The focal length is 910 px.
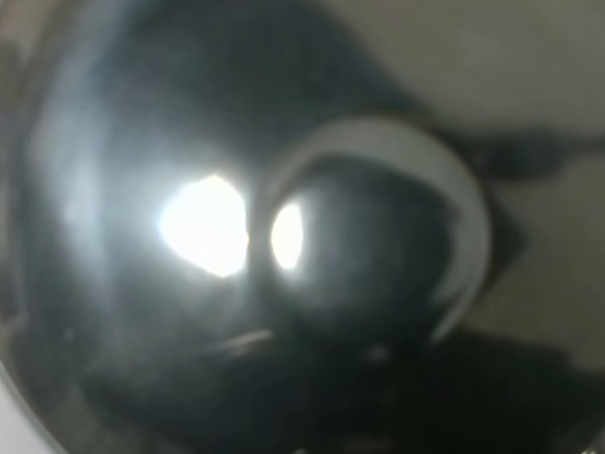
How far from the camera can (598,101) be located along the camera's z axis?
167 mm

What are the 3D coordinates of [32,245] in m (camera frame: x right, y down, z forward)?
(-0.049, 0.003, 0.167)

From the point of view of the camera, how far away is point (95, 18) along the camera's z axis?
0.168m

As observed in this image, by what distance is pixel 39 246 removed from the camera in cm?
16.6

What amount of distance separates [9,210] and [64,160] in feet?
0.046

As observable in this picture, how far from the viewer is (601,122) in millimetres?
167

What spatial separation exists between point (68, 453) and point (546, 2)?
0.122 meters

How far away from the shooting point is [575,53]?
0.167 metres

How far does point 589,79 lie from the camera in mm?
167

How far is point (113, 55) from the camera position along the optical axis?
16.8 cm

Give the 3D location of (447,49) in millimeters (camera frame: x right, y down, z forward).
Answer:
(26, -32, 166)

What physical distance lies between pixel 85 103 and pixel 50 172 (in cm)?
1.4

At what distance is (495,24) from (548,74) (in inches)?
0.52

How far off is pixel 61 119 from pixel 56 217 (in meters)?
0.018

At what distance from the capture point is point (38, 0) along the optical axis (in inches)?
6.69

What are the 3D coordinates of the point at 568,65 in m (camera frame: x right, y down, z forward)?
(0.048, -0.029, 0.167)

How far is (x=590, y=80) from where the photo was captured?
16.7 centimetres
